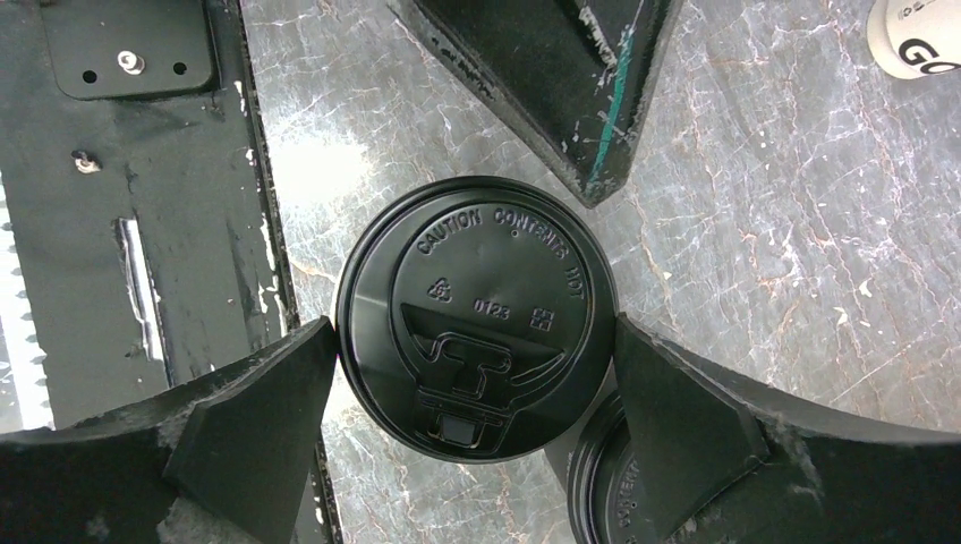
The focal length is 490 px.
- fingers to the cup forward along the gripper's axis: 21.4cm.
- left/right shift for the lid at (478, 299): Right 0.2cm.
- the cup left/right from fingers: Right 25.8cm.
